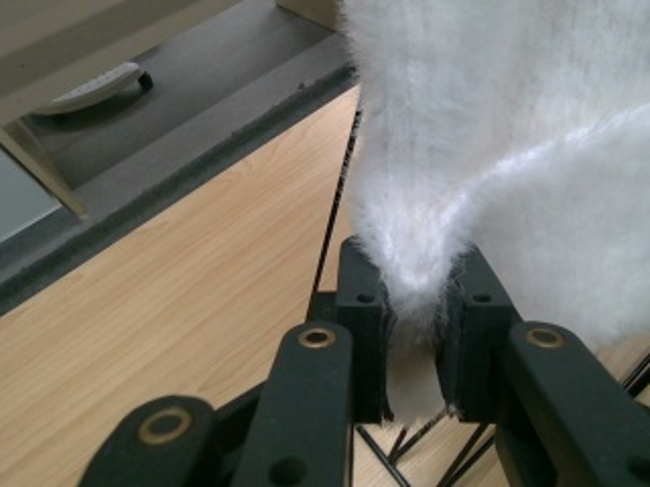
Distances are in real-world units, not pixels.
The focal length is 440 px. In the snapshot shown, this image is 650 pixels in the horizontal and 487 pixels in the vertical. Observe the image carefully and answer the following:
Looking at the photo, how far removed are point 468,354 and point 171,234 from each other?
1.244ft

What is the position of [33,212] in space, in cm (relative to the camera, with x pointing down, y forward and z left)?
(-8.7, 127.5, 80.0)

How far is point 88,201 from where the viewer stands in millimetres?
1396

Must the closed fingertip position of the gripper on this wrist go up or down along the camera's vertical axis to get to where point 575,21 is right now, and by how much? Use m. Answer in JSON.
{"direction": "up", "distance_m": 0.054}

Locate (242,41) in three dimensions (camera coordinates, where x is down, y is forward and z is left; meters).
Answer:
(-0.815, 1.802, 0.328)

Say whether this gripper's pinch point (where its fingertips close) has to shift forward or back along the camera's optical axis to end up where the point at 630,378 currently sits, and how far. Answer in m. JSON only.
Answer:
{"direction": "forward", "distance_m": 0.143}

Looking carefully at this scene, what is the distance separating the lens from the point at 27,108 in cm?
114.7

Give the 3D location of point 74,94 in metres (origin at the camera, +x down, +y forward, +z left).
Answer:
(-0.507, 1.559, 0.847)

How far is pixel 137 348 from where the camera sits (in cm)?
34.9

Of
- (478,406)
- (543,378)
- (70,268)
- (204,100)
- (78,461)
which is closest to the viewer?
(543,378)

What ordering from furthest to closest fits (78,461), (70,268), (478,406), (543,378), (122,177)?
(122,177)
(70,268)
(78,461)
(478,406)
(543,378)

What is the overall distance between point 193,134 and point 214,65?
403 mm

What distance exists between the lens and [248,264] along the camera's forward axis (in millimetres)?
373

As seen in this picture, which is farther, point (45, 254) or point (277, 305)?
point (45, 254)

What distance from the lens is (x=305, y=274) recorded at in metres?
0.355

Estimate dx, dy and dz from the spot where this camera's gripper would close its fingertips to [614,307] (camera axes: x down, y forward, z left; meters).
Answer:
(0.016, 0.040, -0.087)

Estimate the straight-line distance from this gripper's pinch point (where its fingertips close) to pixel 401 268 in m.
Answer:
0.031

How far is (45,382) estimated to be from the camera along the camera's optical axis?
0.348m

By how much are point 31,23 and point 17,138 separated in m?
0.320

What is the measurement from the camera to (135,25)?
1191mm

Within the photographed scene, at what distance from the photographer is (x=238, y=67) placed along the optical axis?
66.50 inches

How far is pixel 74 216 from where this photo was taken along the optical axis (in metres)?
1.334

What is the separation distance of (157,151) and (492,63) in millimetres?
1535

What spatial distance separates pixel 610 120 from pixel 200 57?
1.921 m

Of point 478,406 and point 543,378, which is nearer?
point 543,378

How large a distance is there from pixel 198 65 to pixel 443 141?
1872 mm

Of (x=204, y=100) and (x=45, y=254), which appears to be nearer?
(x=45, y=254)
